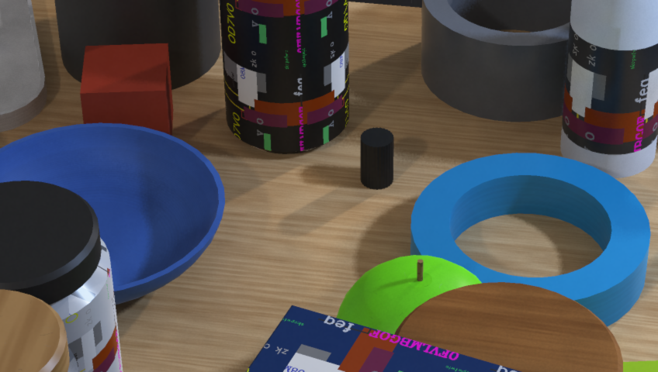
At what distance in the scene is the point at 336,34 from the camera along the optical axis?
924mm

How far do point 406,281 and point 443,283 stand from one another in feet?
0.050

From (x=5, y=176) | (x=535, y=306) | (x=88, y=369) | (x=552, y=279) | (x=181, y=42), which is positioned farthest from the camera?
(x=181, y=42)

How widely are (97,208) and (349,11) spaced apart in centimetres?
22.3

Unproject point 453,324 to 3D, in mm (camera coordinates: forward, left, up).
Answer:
(647, -43, -48)

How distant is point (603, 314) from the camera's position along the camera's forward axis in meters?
0.846

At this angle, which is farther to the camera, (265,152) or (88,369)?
(265,152)

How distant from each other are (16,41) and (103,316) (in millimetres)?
354

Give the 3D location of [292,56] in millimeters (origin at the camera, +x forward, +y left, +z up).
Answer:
(916, 18, 63)

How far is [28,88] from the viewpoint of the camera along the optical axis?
1.005 metres

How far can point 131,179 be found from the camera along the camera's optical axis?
0.928 meters

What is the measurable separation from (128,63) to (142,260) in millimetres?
118

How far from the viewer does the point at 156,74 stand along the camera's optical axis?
0.944 meters

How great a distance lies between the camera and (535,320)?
648mm

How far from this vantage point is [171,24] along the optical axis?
38.70 inches

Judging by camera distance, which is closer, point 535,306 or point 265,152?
point 535,306

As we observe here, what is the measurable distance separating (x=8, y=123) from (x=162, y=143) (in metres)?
0.102

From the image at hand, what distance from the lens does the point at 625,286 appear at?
2.781 ft

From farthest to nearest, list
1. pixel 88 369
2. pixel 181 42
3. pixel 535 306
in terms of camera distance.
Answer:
1. pixel 181 42
2. pixel 88 369
3. pixel 535 306

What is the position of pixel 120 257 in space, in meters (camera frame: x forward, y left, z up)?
(0.891, 0.100, -0.034)

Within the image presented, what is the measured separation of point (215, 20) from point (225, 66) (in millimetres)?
75

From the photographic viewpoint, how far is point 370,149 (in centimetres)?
92.1
